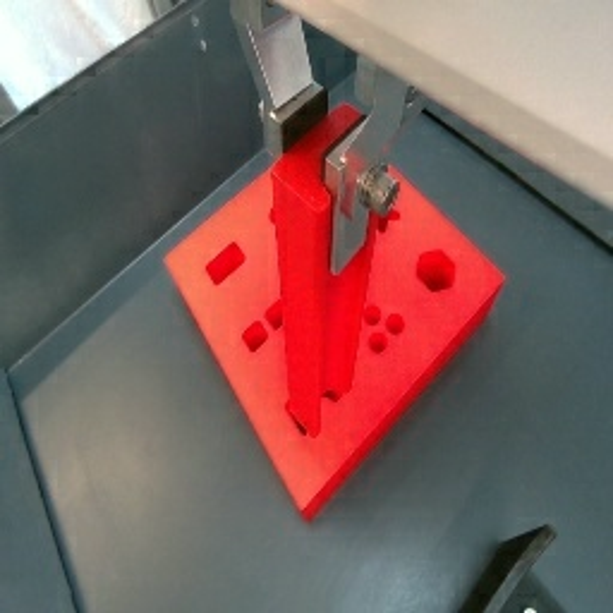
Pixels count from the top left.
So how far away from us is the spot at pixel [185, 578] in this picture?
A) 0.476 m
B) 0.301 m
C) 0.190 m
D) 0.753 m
B) 0.301 m
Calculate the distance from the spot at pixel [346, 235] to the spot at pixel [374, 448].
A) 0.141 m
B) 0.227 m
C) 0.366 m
B) 0.227 m
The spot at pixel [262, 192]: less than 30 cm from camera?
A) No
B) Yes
A) No
